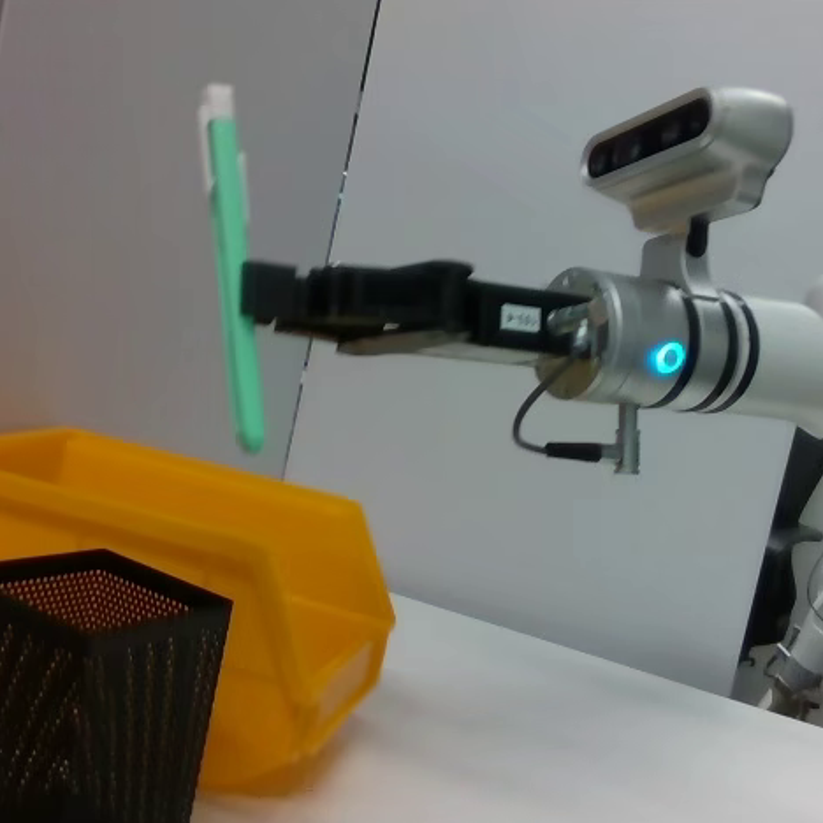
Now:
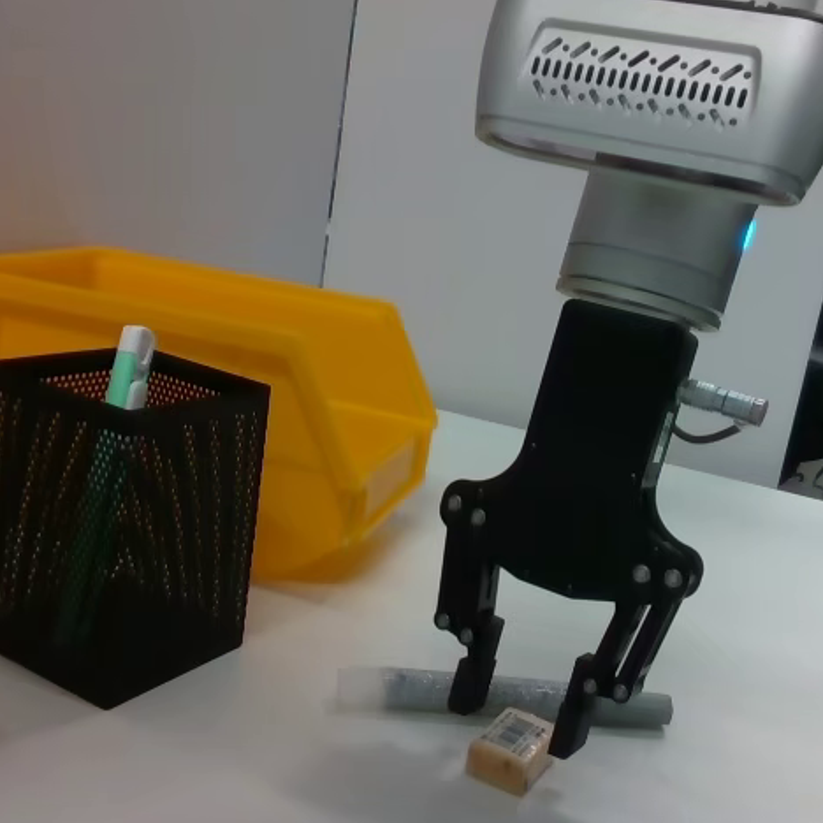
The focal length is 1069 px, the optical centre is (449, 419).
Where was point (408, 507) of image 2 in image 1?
[362, 711]
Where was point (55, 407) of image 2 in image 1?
[8, 618]
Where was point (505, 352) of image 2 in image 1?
[465, 540]
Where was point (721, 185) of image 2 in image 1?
moved
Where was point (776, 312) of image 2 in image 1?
[731, 517]
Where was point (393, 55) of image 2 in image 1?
[371, 250]
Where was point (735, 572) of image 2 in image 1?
[689, 794]
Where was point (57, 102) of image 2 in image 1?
[43, 291]
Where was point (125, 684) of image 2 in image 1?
out of view
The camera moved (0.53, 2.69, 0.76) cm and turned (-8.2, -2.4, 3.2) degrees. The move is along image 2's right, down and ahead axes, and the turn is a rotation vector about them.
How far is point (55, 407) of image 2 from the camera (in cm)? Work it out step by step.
Same point in image 1: (8, 618)
Lens distortion: small
Without the rotation = (8, 618) rotated by (8.2, 2.4, -3.2) degrees = (74, 483)
Shift in y = 483 - 407 = 76 px
Pixels from centre = 483 - 419 = 64 px
Depth = (focal length × move down - pixels from centre × move ahead) / shift = (1069 × 2.69 - 64 × 0.76) / 76 = (2875.61 - 48.64) / 76 = 2826.97 / 76 = 37.2 cm
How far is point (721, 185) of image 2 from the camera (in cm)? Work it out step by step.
Same point in image 1: it moved, so can't triangulate
Depth by eye ≈ 27.4 cm
